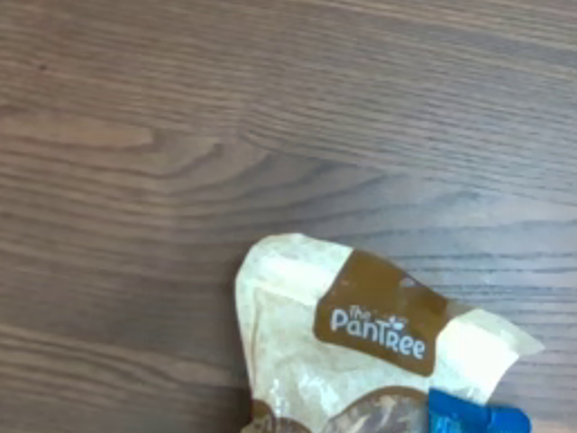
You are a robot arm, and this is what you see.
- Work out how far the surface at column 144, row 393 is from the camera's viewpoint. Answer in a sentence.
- It's roughly 40.8 cm from the lens.
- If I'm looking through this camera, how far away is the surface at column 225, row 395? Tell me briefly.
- Maybe 40.4 cm.
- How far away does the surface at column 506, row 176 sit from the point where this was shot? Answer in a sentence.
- Its depth is about 40.6 cm.
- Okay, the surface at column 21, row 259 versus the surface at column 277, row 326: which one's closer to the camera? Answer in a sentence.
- That's the surface at column 277, row 326.
